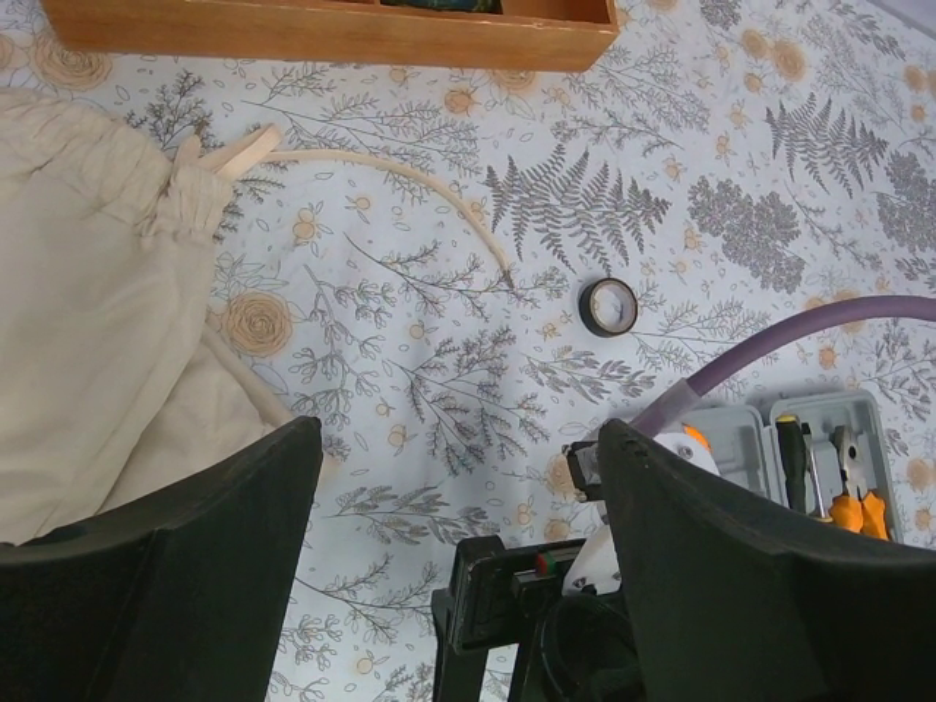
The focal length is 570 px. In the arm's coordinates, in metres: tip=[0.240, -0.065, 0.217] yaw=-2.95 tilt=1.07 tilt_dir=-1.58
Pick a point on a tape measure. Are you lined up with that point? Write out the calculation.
Tape measure: at (609, 300)
Where the gripper would land, going straight down: (347, 439)
Error right in the picture ≈ 0.186 m
Error up in the picture ≈ 0.102 m
Picture right, in the arm's axes = (cos(yaw), sin(yaw)) = (cos(-2.95), sin(-2.95)) = (-0.982, -0.190)
Picture up, in the arm's axes = (-sin(yaw), cos(yaw)) = (0.190, -0.982)
Move = error right × picture right + error up × picture up = 0.186 × (-0.982, -0.190) + 0.102 × (0.190, -0.982) = (-0.163, -0.136) m
Goal = tip + move = (0.240, -0.065) + (-0.163, -0.136) = (0.077, -0.201) m
Distance to move = √((-0.163)² + (-0.136)²) = 0.212 m
Lined up (within 0.02 m)? 0.212 ≥ 0.02, so no
